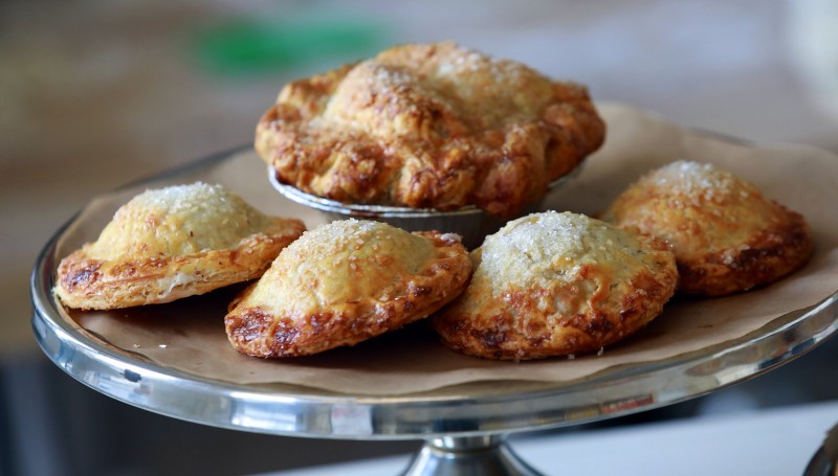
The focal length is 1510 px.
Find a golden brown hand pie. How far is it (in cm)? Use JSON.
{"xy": [428, 131], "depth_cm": 60.0}
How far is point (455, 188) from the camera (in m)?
0.584
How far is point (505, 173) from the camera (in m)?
0.588
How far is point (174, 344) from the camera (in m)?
0.533
